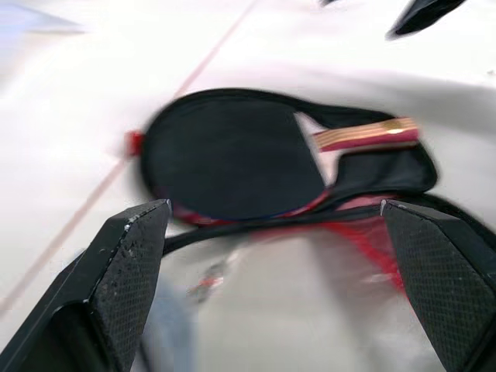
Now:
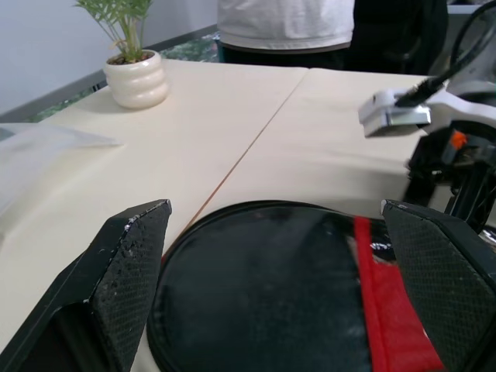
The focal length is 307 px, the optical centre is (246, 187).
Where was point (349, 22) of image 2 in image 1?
out of view
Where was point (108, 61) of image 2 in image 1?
out of view
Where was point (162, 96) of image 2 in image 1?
out of view
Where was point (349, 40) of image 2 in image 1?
out of view
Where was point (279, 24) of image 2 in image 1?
out of view
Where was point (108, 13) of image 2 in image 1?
out of view
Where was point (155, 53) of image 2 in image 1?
out of view
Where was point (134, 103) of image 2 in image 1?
out of view
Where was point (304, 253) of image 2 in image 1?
[273, 130]
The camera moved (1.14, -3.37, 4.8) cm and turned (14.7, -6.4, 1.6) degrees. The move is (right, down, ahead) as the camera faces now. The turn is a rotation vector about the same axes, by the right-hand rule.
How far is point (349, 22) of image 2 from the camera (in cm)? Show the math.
In image 1: out of view, so can't triangulate
Depth by eye ~ 82.5 cm
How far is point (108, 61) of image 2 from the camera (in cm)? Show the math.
In image 1: out of view, so can't triangulate
Depth by eye ~ 50.4 cm
